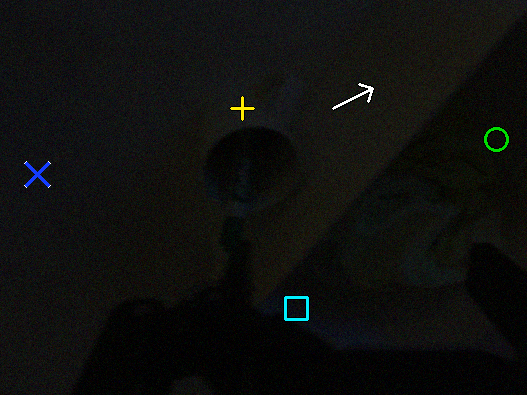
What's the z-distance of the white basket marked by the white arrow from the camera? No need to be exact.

31 cm

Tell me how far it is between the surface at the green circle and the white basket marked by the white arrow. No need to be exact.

26 cm

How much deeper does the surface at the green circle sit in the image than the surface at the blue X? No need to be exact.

7 cm

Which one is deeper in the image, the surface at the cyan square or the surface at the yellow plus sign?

the surface at the cyan square

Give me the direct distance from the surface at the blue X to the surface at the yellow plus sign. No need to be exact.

23 cm

